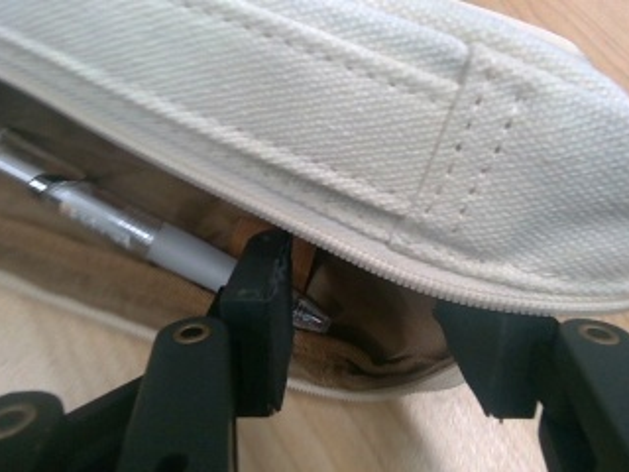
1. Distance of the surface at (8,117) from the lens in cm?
14.7 cm.
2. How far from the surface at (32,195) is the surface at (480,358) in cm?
13.4 cm.
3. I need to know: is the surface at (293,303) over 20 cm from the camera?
Nope.
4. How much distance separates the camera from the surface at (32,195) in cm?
13.3 cm.
